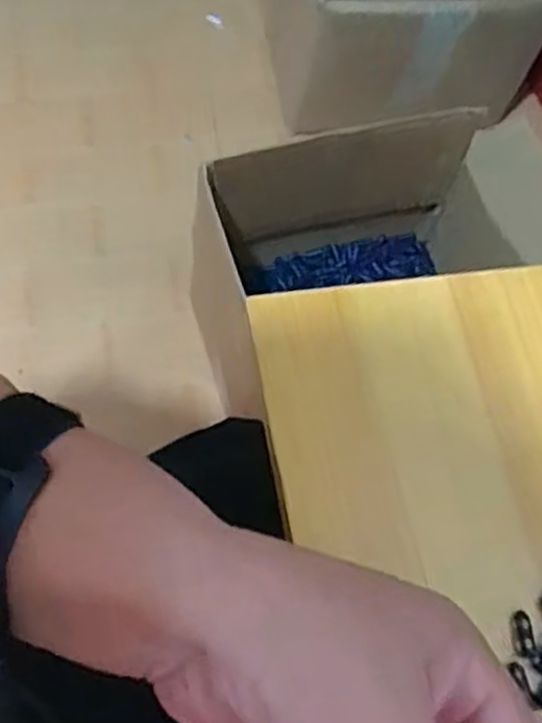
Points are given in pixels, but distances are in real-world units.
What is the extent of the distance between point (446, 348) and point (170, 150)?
2.612ft

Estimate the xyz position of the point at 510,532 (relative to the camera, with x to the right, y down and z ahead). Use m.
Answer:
(0.096, 0.068, 0.334)

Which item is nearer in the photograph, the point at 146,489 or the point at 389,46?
the point at 146,489

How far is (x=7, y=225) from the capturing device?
101.5cm

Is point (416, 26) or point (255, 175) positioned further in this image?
point (416, 26)

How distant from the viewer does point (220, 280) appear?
78.2cm

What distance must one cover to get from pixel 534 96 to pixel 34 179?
0.666 m

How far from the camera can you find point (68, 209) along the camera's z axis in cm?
105.3

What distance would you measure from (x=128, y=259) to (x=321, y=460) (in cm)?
73.6

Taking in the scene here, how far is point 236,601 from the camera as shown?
213mm

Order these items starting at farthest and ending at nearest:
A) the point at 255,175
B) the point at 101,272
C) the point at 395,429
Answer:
the point at 101,272 → the point at 255,175 → the point at 395,429

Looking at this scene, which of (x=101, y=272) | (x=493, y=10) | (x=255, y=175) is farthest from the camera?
(x=101, y=272)

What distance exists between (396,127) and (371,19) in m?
0.201

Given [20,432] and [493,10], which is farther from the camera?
[493,10]

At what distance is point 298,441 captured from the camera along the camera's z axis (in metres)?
0.339

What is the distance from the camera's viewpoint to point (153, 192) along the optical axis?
107.5cm

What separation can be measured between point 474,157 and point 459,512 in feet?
2.104

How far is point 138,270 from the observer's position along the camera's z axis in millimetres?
1021

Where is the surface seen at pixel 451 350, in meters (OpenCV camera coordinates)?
(0.079, -0.006, 0.361)

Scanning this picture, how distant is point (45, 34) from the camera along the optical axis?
124.4 cm

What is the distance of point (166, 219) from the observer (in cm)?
104.4

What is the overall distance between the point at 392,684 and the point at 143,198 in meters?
0.931

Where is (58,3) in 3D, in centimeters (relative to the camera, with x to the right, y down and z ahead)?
(-34.7, -58.6, 126.3)
